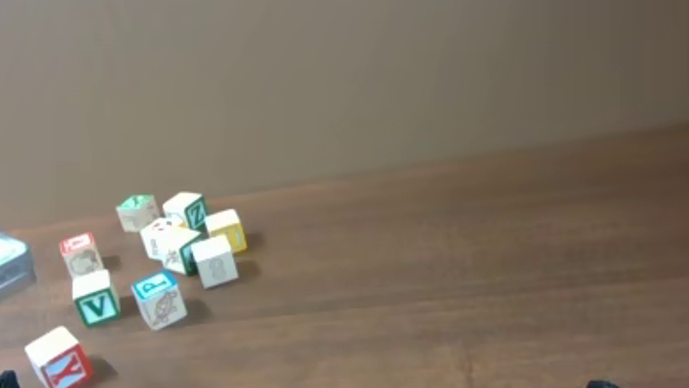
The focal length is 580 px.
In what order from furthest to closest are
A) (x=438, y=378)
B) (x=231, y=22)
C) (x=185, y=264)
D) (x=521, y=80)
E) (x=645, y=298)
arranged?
(x=521, y=80), (x=231, y=22), (x=185, y=264), (x=645, y=298), (x=438, y=378)

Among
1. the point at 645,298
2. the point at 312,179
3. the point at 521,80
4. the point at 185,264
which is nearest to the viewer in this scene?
the point at 645,298

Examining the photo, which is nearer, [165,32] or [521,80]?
[165,32]

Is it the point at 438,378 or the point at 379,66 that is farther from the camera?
the point at 379,66

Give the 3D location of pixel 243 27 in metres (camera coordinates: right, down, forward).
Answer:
(-0.101, -0.166, 0.566)

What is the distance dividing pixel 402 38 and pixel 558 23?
5.98 inches

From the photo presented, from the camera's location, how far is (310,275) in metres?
0.469

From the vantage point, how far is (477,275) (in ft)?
1.425

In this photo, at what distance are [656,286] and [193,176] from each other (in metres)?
0.454

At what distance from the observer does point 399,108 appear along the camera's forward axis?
2.010ft

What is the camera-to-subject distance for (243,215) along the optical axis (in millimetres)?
590

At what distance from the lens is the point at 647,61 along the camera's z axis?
600 millimetres

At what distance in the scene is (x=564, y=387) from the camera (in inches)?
12.92

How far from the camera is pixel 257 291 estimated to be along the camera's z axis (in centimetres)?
45.8

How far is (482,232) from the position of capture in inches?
19.23

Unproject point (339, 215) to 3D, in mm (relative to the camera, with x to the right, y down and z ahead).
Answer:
(-6, 21, 558)

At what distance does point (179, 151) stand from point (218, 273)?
8.05 inches

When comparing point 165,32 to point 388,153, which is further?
point 388,153

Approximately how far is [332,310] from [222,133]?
0.277 metres

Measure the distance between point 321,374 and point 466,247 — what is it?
173mm

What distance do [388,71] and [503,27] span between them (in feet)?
0.390

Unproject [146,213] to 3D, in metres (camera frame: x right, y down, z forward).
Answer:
(-0.207, 0.020, 0.583)

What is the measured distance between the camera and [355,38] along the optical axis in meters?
0.576
